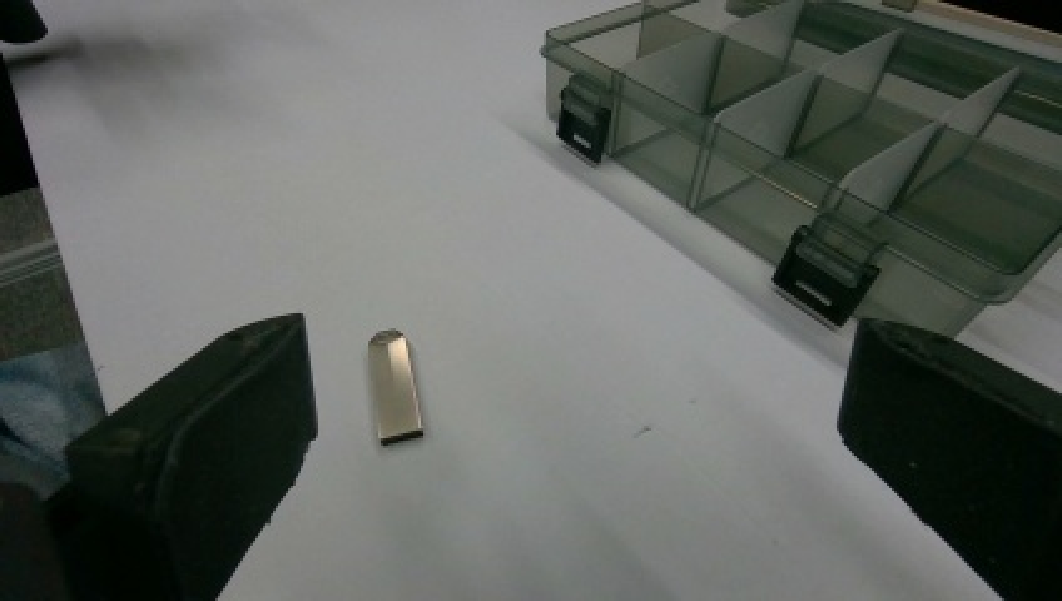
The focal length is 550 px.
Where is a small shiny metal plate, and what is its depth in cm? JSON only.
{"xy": [399, 426], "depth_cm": 15.4}
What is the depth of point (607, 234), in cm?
21.3
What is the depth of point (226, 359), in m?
0.069
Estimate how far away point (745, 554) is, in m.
0.133
